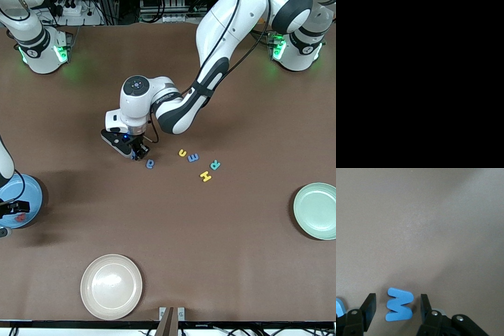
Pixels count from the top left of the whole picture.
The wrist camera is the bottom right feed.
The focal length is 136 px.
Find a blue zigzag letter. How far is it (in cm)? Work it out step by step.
Location: (399, 304)
Edge pixels: (398, 320), (401, 289)
Size in the image = sqrt((401 - 398)**2 + (320 - 289)**2) = 31 px
Actual size ~ 3.6 cm
Distance from the camera = focal length * actual size / size in the image = 136 * 3.6 / 31 = 15.8 cm
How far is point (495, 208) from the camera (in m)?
0.178
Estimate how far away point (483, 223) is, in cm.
17.6
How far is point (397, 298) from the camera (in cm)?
16.1
